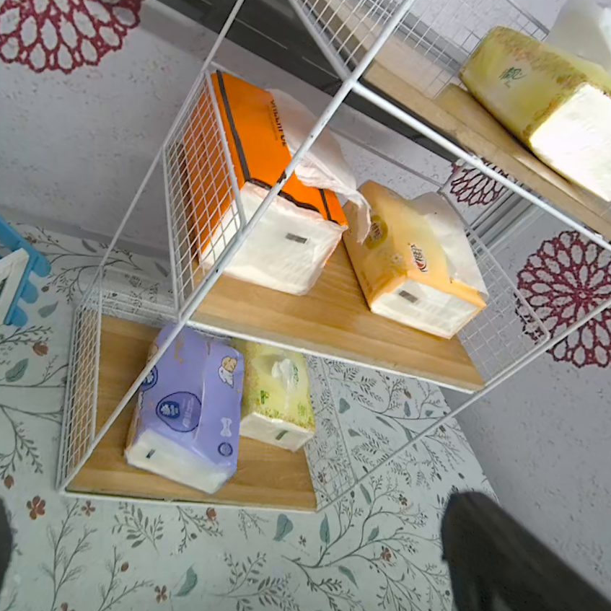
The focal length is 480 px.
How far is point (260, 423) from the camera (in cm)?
54.9
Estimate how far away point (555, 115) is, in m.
0.31
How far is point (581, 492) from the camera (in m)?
0.72
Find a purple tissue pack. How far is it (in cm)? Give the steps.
Pixel: (182, 431)
Opposite edges: (138, 396), (240, 421)
Size in pixels = sqrt((240 - 138)**2 + (421 - 396)**2) = 105 px
Actual size ~ 10.8 cm
Distance from the camera = focal length * actual size / size in pixels = 480 * 10.8 / 105 = 49.4 cm
